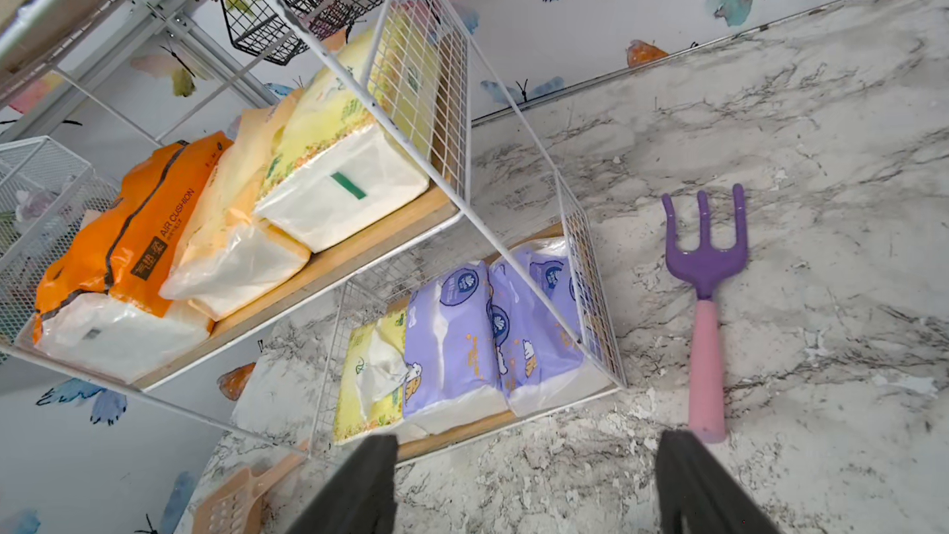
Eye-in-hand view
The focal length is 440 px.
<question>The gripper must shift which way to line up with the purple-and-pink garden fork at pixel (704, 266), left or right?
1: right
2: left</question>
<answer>1</answer>
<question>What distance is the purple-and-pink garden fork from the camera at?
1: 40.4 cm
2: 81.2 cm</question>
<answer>1</answer>
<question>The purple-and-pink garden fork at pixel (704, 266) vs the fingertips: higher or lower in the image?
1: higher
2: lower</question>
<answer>1</answer>
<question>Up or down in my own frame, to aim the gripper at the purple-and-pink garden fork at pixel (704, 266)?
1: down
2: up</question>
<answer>1</answer>
